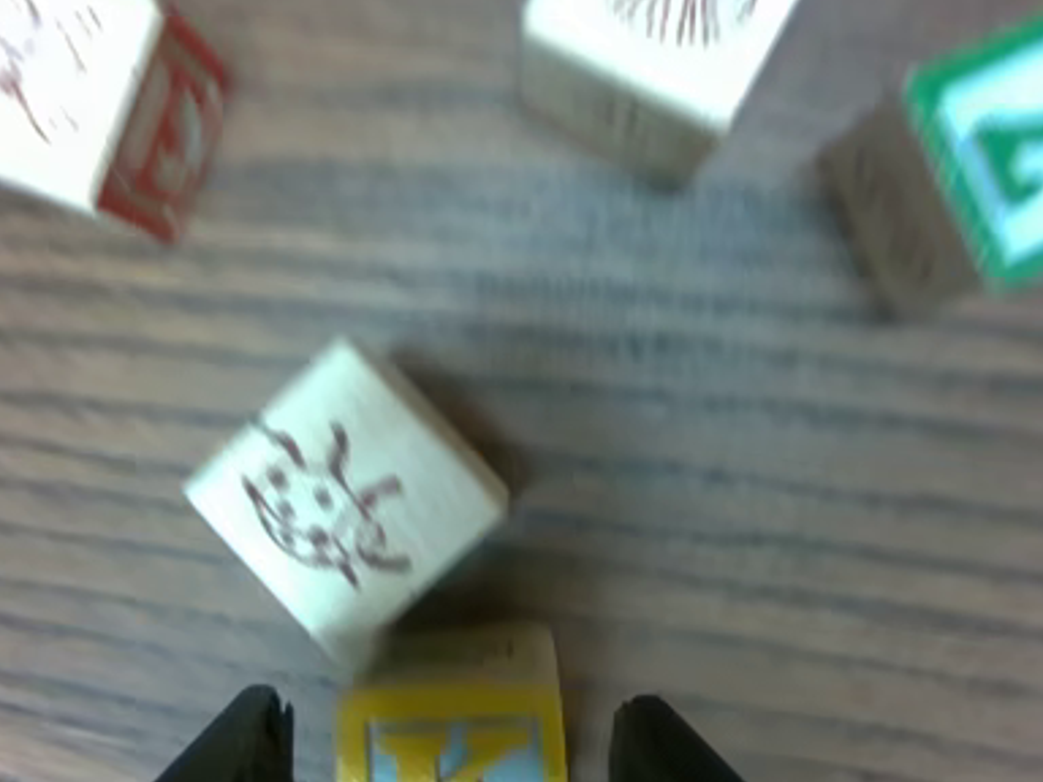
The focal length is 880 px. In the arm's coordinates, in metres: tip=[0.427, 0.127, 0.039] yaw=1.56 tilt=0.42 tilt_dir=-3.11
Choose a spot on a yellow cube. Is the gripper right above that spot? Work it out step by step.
Yellow cube: pixel (449, 718)
Going straight down, the gripper lands at: (477, 692)
Offset right in the image ≈ -0.004 m
Offset up in the image ≈ -0.003 m
Image right, in the arm's axes = (cos(yaw), sin(yaw)) = (cos(1.56), sin(1.56)) = (0.011, 1.000)
Image up, in the arm's axes = (-sin(yaw), cos(yaw)) = (-1.000, 0.011)
Move = offset right × image right + offset up × image up = -0.004 × (0.011, 1.000) + (-0.003) × (-1.000, 0.011) = (0.003, -0.004) m
New position = tip + move = (0.427, 0.127) + (0.003, -0.004) = (0.430, 0.123) m
Length of the move = √(0.003² + (-0.004)²) = 0.005 m
Lined up (within 0.02 m)? 0.005 < 0.02, so yes
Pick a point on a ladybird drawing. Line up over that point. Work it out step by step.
Ladybird drawing: pixel (324, 528)
Going straight down, the gripper lands at: (477, 692)
Offset right in the image ≈ -0.020 m
Offset up in the image ≈ 0.020 m
Image right, in the arm's axes = (cos(yaw), sin(yaw)) = (cos(1.56), sin(1.56)) = (0.011, 1.000)
Image up, in the arm's axes = (-sin(yaw), cos(yaw)) = (-1.000, 0.011)
Move = offset right × image right + offset up × image up = -0.020 × (0.011, 1.000) + 0.020 × (-1.000, 0.011) = (-0.020, -0.020) m
New position = tip + move = (0.427, 0.127) + (-0.020, -0.020) = (0.407, 0.107) m
Length of the move = √((-0.020)² + (-0.020)²) = 0.028 m
Lined up before the move (within 0.02 m)? 0.028 ≥ 0.02, so no
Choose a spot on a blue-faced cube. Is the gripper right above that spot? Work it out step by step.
Blue-faced cube: pixel (1022, 156)
Going straight down, the gripper lands at: (477, 692)
Offset right in the image ≈ 0.066 m
Offset up in the image ≈ 0.067 m
Image right, in the arm's axes = (cos(yaw), sin(yaw)) = (cos(1.56), sin(1.56)) = (0.011, 1.000)
Image up, in the arm's axes = (-sin(yaw), cos(yaw)) = (-1.000, 0.011)
Move = offset right × image right + offset up × image up = 0.066 × (0.011, 1.000) + 0.067 × (-1.000, 0.011) = (-0.066, 0.067) m
New position = tip + move = (0.427, 0.127) + (-0.066, 0.067) = (0.361, 0.194) m
Length of the move = √((-0.066)² + 0.067²) = 0.094 m
Lined up (within 0.02 m)? 0.094 ≥ 0.02, so no
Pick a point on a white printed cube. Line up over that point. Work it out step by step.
White printed cube: pixel (58, 82)
Going straight down, the gripper lands at: (477, 692)
Offset right in the image ≈ -0.056 m
Offset up in the image ≈ 0.077 m
Image right, in the arm's axes = (cos(yaw), sin(yaw)) = (cos(1.56), sin(1.56)) = (0.011, 1.000)
Image up, in the arm's axes = (-sin(yaw), cos(yaw)) = (-1.000, 0.011)
Move = offset right × image right + offset up × image up = -0.056 × (0.011, 1.000) + 0.077 × (-1.000, 0.011) = (-0.078, -0.055) m
New position = tip + move = (0.427, 0.127) + (-0.078, -0.055) = (0.349, 0.072) m
Length of the move = √((-0.078)² + (-0.055)²) = 0.095 m
Lined up before the move (within 0.02 m)? 0.095 ≥ 0.02, so no
